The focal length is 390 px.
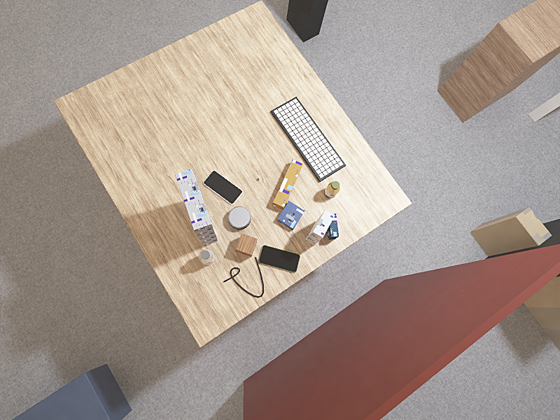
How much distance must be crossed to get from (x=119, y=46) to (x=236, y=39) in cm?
128.5

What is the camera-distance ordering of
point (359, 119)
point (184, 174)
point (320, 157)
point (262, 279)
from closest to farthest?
point (184, 174) → point (262, 279) → point (320, 157) → point (359, 119)

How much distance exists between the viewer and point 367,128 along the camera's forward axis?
101.07 inches

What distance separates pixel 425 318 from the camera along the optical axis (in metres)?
1.159

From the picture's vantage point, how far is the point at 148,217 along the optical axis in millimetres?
1448

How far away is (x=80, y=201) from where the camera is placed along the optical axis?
2.282 m

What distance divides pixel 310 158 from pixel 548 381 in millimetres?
2019

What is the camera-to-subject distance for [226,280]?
4.630ft

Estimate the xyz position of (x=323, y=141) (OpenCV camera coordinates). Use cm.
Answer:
(17.4, -27.9, 156.9)

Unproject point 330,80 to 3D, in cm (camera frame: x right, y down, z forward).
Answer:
(33.9, -87.6, 263.0)

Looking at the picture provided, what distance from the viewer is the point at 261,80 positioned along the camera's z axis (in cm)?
163.1

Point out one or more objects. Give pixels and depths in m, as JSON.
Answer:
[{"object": "bottle", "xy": [206, 257], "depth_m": 1.325}, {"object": "box", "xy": [332, 229], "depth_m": 1.431}, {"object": "keyboard", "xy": [308, 138], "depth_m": 1.566}]

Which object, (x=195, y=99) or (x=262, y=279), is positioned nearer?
(x=262, y=279)

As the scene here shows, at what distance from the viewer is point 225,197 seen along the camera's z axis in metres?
1.485

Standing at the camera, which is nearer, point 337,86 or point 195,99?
point 195,99

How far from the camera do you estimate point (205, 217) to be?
3.814 ft

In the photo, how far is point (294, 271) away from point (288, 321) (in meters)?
0.883

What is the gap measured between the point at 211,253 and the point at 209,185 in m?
0.282
